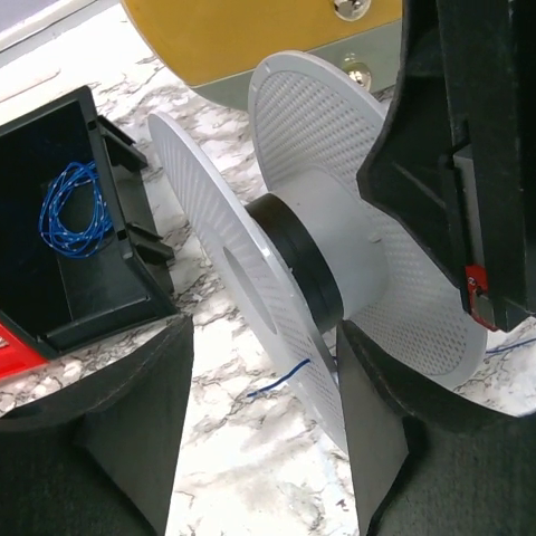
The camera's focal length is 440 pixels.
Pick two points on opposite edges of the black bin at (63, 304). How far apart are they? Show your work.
Real span ≈ 18.3 cm
Opposite edges: (32, 112), (97, 339)
Span in the image = √((97 - 32)² + (339 - 112)²) = 236 px
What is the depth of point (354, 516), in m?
0.32
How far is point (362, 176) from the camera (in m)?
0.16
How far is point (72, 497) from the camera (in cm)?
6.3
